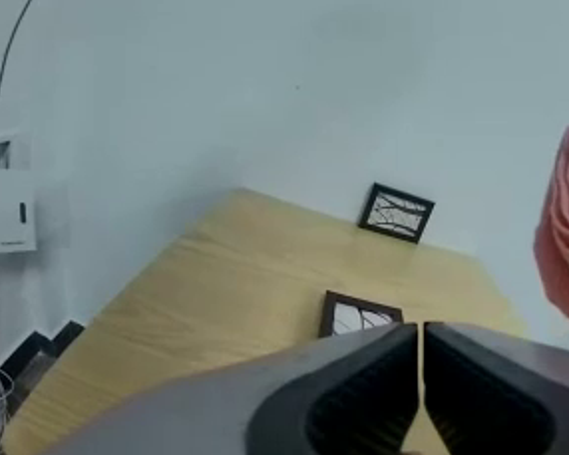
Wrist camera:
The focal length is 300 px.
1. How far away from the viewer does the spot at pixel 140,197 sit (inches)? Round it. Spell it out.
Thirty inches
2. What's the distance to the spot at pixel 349,34 from the camera position (inches)? Round it. Spell it out.
Twenty-one inches
3. How far back is the spot at pixel 432,259 relative to the spot at pixel 271,281, as seen by the camera (inches)? Round it. Spell it out.
Seven inches
4. how far is it the spot at pixel 349,34 to the spot at pixel 363,299
Use inches. Round it. Spell it out.
Twenty inches
5. How far is the spot at pixel 265,275 from me, looking through this camera (inches)? Round it. Spell it out.
Eighteen inches
6. the camera and the spot at pixel 363,299 less than 9 inches apart? True or false?
False
